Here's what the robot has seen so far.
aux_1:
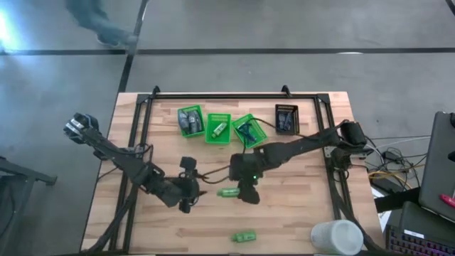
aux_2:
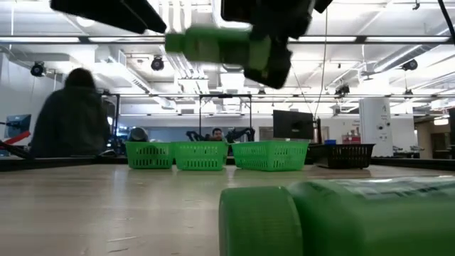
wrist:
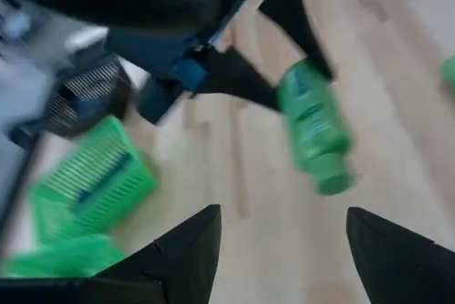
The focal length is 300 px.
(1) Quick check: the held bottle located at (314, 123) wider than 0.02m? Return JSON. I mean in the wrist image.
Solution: {"answer": true}
